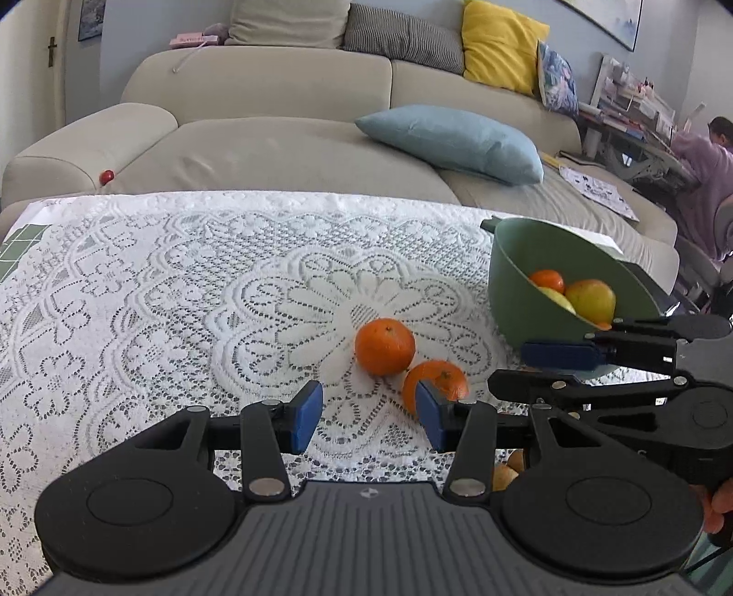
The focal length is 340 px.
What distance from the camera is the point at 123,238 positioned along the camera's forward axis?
33.3 cm

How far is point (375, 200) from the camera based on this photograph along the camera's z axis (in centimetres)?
51.1

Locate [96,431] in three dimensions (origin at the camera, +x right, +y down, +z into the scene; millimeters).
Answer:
(-181, 83, 163)

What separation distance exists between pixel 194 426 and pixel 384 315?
0.761ft

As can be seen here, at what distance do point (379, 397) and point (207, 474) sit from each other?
0.182 meters

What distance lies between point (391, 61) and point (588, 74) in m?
1.146

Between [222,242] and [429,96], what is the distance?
1088 mm

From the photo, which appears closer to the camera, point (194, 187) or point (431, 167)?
point (194, 187)

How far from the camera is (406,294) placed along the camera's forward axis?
33.5 cm

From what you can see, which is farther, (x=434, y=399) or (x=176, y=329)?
(x=176, y=329)

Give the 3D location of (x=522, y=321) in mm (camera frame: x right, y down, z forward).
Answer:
(124, 12, 254)

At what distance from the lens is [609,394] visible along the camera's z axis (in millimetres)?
116

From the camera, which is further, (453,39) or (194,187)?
(453,39)

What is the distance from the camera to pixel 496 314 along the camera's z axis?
291mm

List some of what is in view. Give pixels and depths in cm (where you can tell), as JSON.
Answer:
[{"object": "blue cushion", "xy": [454, 142], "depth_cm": 68.6}, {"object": "beige sofa", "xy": [284, 138], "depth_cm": 67.5}, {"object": "person", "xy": [706, 156]}, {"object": "green bowl", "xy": [509, 294], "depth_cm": 26.1}]

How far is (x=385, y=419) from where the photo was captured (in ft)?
0.728

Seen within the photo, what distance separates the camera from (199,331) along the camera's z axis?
249 millimetres

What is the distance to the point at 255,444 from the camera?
0.251 ft
